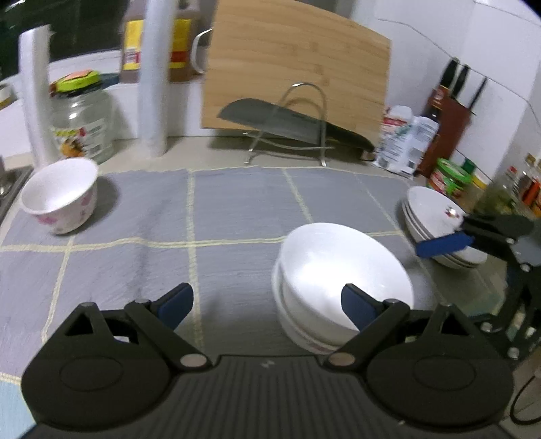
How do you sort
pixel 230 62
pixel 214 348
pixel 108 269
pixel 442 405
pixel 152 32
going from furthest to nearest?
pixel 230 62, pixel 152 32, pixel 108 269, pixel 214 348, pixel 442 405

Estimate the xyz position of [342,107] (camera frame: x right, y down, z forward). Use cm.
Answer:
(13.6, -22.0, 41.2)

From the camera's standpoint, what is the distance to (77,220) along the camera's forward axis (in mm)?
216

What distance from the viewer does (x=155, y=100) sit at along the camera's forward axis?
312 mm

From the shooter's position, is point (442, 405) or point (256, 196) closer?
point (442, 405)

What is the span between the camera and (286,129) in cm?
39.3

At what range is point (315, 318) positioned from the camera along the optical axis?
0.151 meters

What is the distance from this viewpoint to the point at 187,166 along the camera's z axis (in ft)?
1.213

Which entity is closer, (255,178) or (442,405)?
(442,405)

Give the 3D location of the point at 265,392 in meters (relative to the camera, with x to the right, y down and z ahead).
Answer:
(-0.001, 0.035, 0.045)

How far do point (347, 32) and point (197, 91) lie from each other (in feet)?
0.983

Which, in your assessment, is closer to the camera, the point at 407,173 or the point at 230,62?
the point at 230,62

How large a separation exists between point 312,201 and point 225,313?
0.215m

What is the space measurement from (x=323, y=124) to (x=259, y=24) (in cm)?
20.3

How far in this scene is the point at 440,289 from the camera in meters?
0.284

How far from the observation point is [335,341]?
0.509 feet

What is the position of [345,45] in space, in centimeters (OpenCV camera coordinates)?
(14.2, -33.2, 35.8)

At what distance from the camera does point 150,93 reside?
11.82 inches

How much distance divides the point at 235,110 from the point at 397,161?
370mm

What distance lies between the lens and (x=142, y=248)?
239 millimetres

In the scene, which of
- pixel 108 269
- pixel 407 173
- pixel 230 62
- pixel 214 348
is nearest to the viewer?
pixel 214 348

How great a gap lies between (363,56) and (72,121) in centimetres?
51.0

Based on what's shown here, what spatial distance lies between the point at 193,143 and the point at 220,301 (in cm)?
32.1
